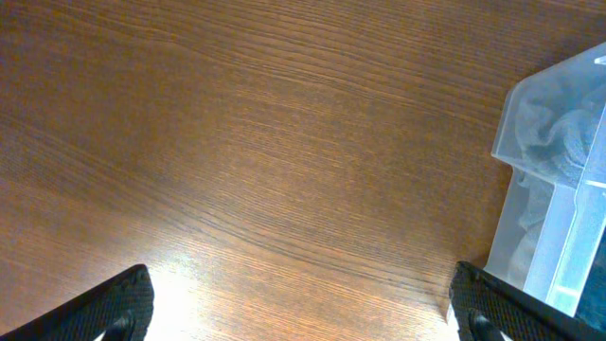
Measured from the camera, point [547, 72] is 246 millimetres away.
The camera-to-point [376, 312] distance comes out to 299 millimetres.
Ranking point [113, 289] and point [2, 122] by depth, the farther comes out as point [2, 122].
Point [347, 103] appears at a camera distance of 274 millimetres.
